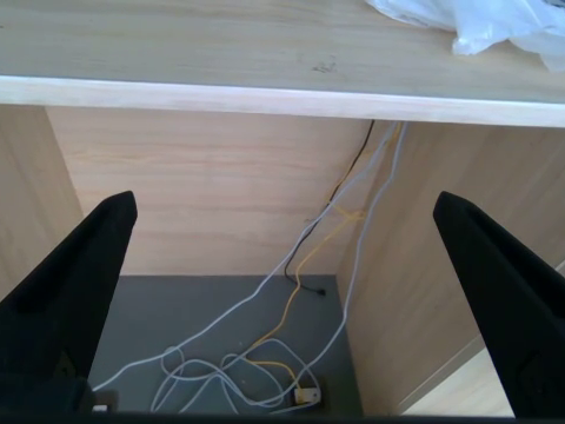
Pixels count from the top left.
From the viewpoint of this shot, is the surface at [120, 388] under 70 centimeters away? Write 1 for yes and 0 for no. 0
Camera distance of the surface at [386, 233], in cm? roughly 93.3 centimeters
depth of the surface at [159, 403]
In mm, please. roughly 1004 millimeters
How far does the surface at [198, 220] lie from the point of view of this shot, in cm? roughly 105.8 centimeters
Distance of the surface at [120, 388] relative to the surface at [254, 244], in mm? roughly 530 millimeters
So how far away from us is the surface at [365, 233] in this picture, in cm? roughly 104.7 centimeters
